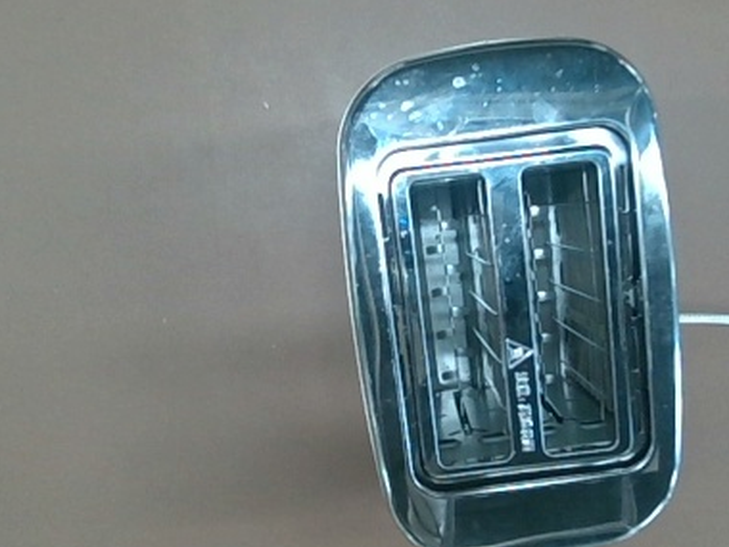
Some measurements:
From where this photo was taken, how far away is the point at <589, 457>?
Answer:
Looks like 35.7 centimeters.
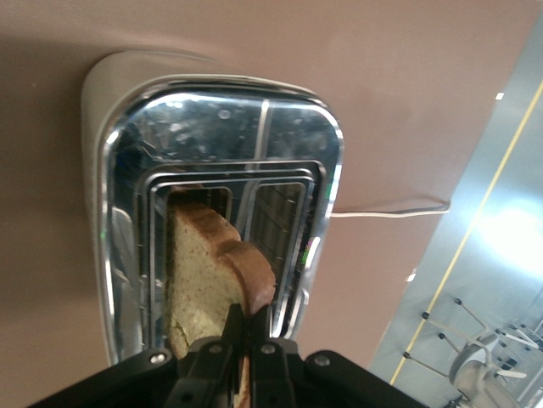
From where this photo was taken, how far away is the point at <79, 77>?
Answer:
Looks like 28.1 centimeters.
